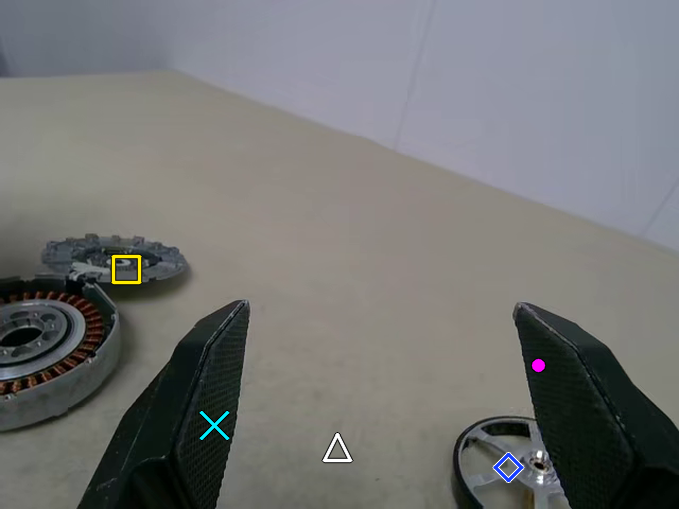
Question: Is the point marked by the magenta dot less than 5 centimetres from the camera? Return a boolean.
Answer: false

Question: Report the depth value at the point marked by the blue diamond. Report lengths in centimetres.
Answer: 19.3 centimetres

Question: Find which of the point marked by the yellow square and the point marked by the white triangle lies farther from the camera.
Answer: the point marked by the yellow square

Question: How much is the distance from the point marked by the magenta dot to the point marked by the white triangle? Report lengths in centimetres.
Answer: 14.7 centimetres

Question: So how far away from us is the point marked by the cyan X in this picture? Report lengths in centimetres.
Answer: 7.7 centimetres

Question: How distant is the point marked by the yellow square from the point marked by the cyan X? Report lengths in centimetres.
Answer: 23.5 centimetres

